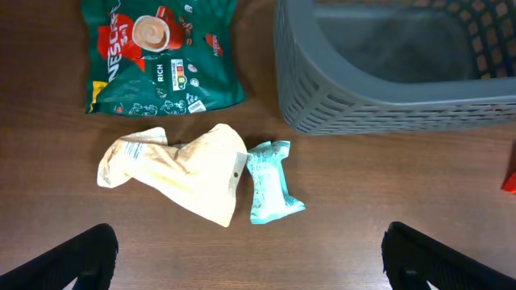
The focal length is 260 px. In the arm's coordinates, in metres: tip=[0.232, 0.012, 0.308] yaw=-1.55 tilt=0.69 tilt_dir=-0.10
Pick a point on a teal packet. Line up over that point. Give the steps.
Teal packet: at (275, 205)
Spot straight below the gripper: (238, 213)
Error right in the image: about 0.052 m
Error up in the image: about 0.014 m
Image right, in the arm's axes = (cos(yaw), sin(yaw)) = (cos(-1.55), sin(-1.55)) = (0.021, -1.000)
Image up, in the arm's axes = (-sin(yaw), cos(yaw)) = (1.000, 0.021)
Move = error right * image right + error up * image up = 0.052 * (0.021, -1.000) + 0.014 * (1.000, 0.021) = (0.015, -0.052) m
Target = tip + move = (0.232, 0.012) + (0.015, -0.052) = (0.247, -0.040) m
Distance to move = sqrt(0.015^2 + (-0.052)^2) = 0.054 m
Lined up already (within 0.02 m)? 0.054 >= 0.02, so no
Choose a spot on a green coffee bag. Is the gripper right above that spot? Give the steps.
Green coffee bag: at (162, 73)
Spot straight below the gripper: (238, 213)
Error right in the image: about -0.111 m
Error up in the image: about 0.189 m
Image right, in the arm's axes = (cos(yaw), sin(yaw)) = (cos(-1.55), sin(-1.55)) = (0.021, -1.000)
Image up, in the arm's axes = (-sin(yaw), cos(yaw)) = (1.000, 0.021)
Move = error right * image right + error up * image up = -0.111 * (0.021, -1.000) + 0.189 * (1.000, 0.021) = (0.187, 0.115) m
Target = tip + move = (0.232, 0.012) + (0.187, 0.115) = (0.419, 0.127) m
Distance to move = sqrt(0.187^2 + 0.115^2) = 0.220 m
Lined up (within 0.02 m)? 0.220 >= 0.02, so no
